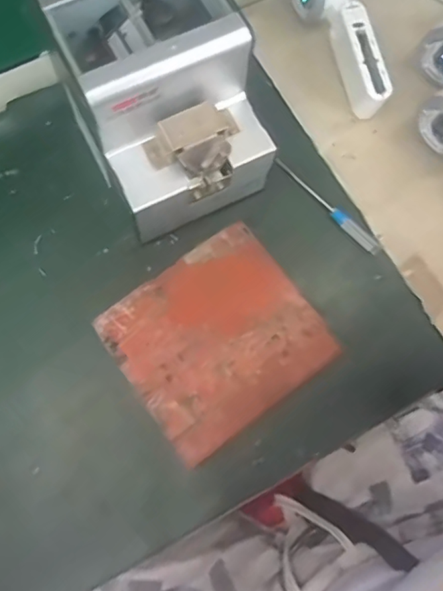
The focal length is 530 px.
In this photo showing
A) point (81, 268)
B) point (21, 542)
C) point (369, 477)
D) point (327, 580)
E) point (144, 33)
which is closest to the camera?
point (144, 33)

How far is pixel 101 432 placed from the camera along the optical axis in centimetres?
42.8

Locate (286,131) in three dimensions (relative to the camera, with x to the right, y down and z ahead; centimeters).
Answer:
(6.1, -15.6, 48.8)

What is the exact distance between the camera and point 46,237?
0.46 m

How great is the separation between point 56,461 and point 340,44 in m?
0.45

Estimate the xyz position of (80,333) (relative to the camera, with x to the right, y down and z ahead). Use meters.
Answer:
(-0.118, 0.031, 0.437)

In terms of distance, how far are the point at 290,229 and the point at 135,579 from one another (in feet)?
1.23

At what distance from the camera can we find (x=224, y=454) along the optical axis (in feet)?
1.42

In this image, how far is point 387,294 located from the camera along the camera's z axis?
0.46 meters

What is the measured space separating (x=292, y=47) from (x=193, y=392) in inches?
14.00

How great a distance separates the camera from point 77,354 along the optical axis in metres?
0.43

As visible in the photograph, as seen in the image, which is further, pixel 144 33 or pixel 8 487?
pixel 8 487

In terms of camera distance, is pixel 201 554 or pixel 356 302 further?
pixel 201 554

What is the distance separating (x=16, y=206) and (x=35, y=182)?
0.096ft

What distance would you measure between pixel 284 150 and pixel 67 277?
22.9 centimetres

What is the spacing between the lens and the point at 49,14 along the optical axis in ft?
1.13

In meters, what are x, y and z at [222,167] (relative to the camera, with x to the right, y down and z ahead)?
(0.000, -0.099, 0.397)

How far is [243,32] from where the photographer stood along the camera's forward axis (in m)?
0.35

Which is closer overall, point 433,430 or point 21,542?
point 21,542

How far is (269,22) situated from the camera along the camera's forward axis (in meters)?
0.52

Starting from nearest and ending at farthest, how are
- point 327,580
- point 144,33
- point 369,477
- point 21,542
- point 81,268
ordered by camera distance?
1. point 144,33
2. point 21,542
3. point 81,268
4. point 327,580
5. point 369,477

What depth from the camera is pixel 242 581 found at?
558 mm

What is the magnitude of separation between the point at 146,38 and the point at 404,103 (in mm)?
272
